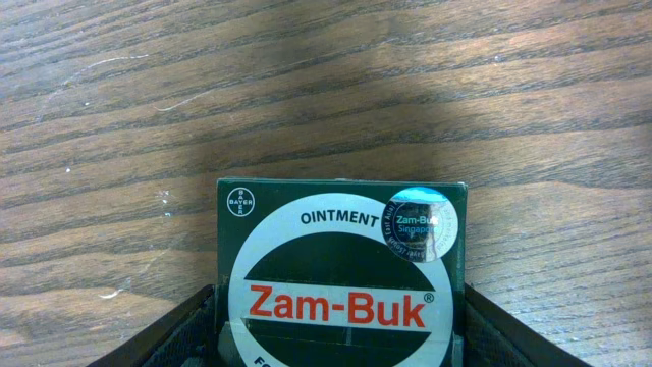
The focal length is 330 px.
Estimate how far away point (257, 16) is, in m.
0.114
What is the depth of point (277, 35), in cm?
11.3
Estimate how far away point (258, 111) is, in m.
0.113
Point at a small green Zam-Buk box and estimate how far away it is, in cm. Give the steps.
Pixel: (340, 249)
Edges: (218, 272), (463, 274)
Apparent span = √((463 - 218)² + (274 - 272)²) = 245 px
Real span ≈ 5.9 cm
Distance = focal length × real span / apparent span = 330 × 5.9 / 245 = 7.9 cm
